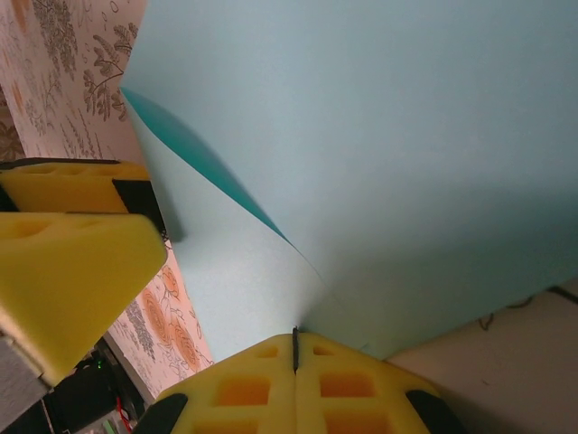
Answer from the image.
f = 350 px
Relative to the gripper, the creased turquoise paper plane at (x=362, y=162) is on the right.
